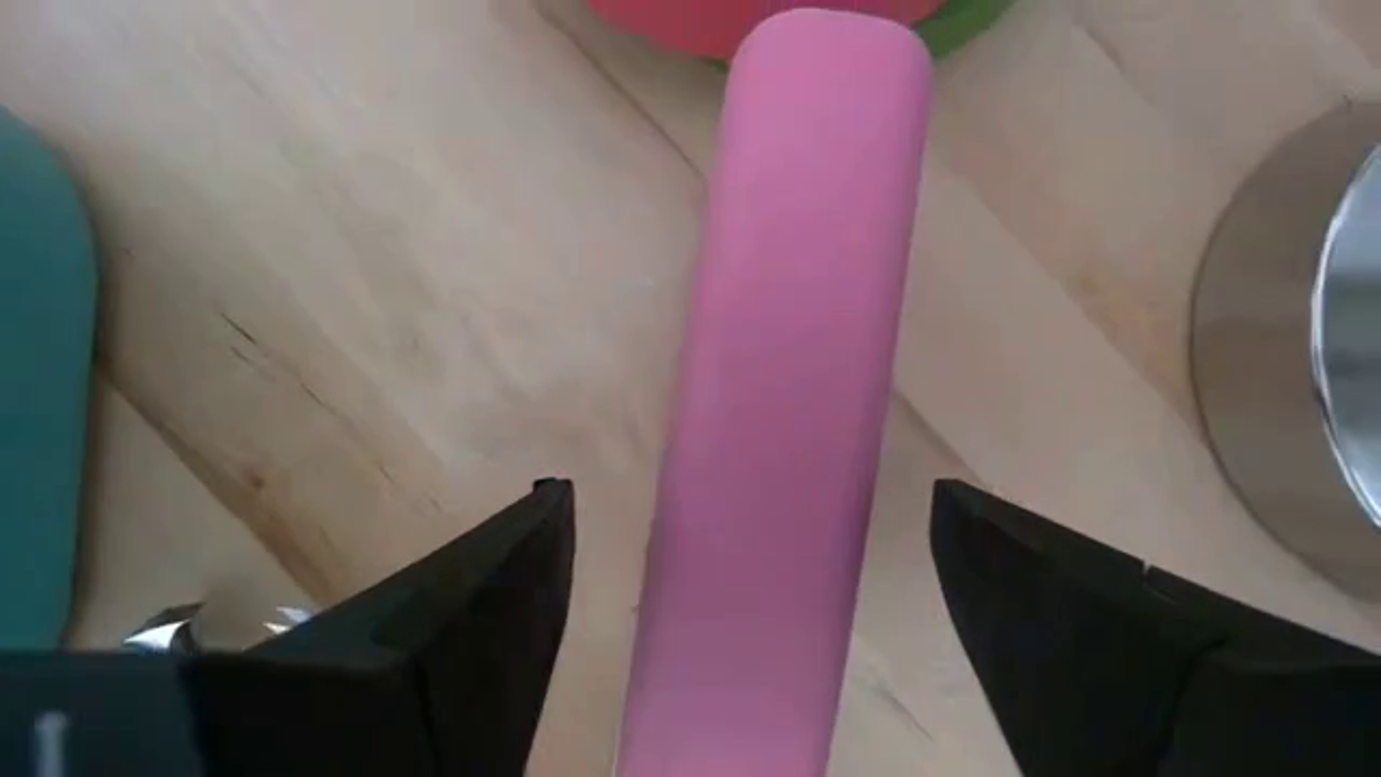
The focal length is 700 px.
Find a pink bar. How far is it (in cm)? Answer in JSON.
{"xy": [764, 499], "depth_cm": 8.7}
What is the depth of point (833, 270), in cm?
8.7
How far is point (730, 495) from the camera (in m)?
0.087
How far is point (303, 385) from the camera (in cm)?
16.7
